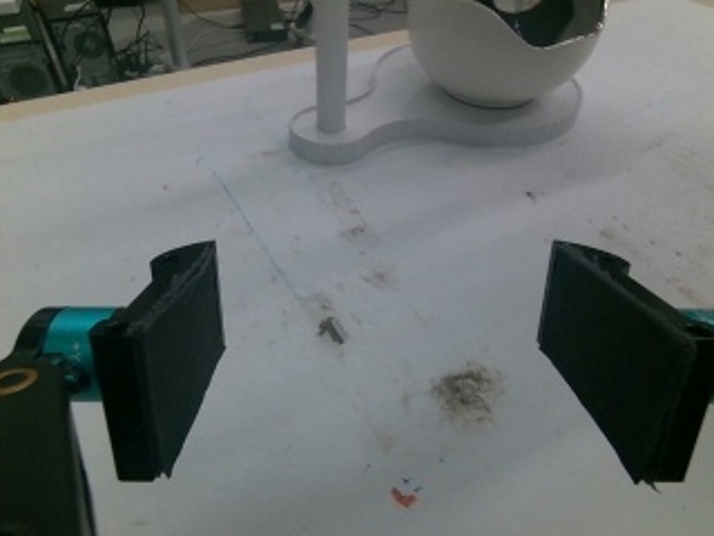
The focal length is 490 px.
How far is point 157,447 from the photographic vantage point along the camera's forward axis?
7.4cm

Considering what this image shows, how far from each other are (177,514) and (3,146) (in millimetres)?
298

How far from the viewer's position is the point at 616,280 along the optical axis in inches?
3.42

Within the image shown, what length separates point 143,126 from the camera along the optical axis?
352 mm

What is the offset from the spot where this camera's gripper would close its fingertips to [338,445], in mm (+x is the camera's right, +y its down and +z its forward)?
(-13, 63, 78)

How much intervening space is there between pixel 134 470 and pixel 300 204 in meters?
0.233

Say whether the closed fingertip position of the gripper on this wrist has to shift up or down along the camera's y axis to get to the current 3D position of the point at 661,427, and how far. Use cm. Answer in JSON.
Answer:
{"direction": "down", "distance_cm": 1.7}

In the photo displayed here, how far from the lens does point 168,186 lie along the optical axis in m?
0.303

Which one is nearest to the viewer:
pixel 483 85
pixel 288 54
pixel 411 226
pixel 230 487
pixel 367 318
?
pixel 230 487

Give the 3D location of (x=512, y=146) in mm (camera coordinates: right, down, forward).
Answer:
(112, -88, 354)

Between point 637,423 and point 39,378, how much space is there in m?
0.091

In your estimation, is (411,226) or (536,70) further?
(536,70)

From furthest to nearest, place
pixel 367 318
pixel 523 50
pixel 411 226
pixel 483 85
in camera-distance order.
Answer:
pixel 483 85, pixel 523 50, pixel 411 226, pixel 367 318

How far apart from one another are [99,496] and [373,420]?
0.107 metres

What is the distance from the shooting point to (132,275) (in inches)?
9.80

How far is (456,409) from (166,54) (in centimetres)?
197.1

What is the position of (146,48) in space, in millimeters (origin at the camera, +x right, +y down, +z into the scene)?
(-831, -865, 1867)

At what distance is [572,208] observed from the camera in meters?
0.307

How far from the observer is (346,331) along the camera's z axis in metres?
0.230

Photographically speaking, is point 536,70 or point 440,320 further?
point 536,70

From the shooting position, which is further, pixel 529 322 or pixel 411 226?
pixel 411 226

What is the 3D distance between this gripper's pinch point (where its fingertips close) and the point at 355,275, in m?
0.143

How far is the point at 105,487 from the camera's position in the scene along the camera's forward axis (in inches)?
6.89

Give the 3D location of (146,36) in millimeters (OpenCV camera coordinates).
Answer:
(-827, -906, 1859)

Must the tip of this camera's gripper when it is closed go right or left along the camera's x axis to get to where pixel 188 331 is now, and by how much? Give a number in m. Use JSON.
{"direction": "left", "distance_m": 0.035}

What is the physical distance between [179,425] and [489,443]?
148 mm

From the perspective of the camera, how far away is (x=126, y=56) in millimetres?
1780
